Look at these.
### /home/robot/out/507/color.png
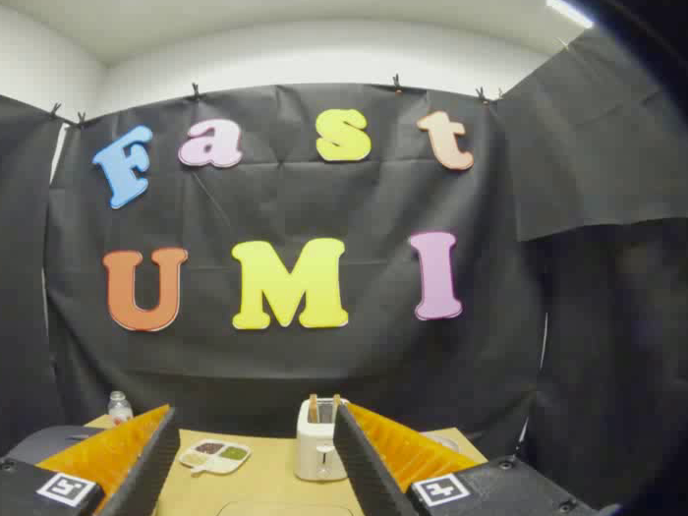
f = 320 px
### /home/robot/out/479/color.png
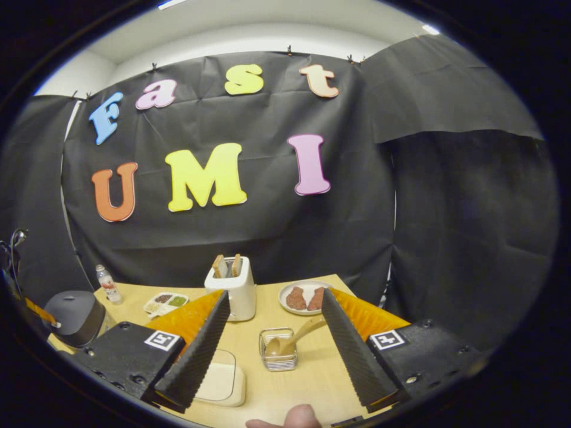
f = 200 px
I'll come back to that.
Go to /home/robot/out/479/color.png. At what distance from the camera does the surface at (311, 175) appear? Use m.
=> 0.851 m.
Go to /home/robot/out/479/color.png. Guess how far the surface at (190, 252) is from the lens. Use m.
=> 0.765 m.
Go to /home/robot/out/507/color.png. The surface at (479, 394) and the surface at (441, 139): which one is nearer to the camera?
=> The surface at (479, 394).
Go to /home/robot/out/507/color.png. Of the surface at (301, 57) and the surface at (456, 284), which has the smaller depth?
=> The surface at (456, 284).
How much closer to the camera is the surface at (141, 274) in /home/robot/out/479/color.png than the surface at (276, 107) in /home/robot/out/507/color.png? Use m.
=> 0.405 m.
